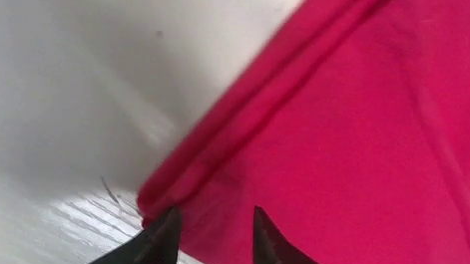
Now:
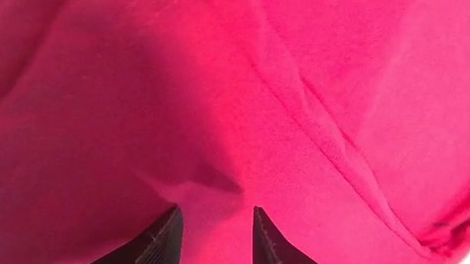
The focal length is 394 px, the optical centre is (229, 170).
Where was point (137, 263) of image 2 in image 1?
on the gripper
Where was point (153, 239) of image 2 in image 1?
on the gripper
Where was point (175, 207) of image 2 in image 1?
on the gripper
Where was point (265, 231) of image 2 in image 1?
on the gripper
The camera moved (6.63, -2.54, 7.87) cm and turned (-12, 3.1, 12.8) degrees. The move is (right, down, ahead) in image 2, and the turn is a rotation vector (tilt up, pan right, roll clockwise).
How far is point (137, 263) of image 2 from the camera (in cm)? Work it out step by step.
Same point in image 1: it moves with the camera, so can't triangulate
Depth ~ 9.1 cm
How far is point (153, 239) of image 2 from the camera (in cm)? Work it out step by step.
Same point in image 1: it moves with the camera, so can't triangulate
Depth ~ 10.8 cm
